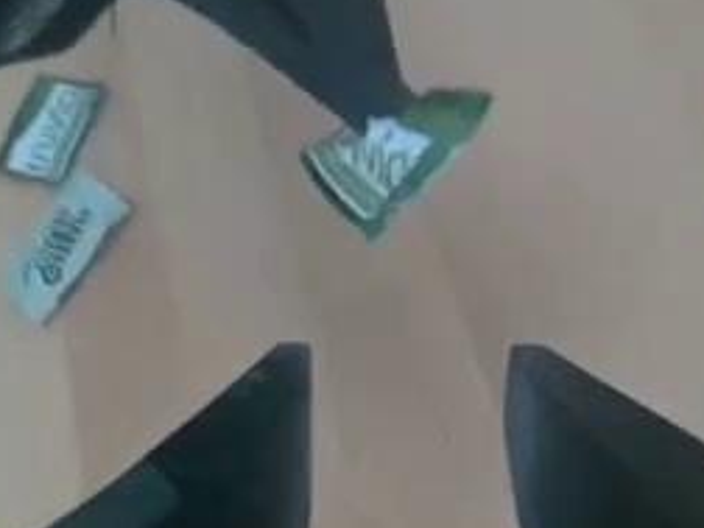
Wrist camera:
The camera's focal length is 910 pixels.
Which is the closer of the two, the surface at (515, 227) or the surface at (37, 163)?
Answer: surface at (515, 227)
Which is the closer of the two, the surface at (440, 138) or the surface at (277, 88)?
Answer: surface at (440, 138)
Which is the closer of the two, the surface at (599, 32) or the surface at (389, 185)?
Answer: surface at (389, 185)
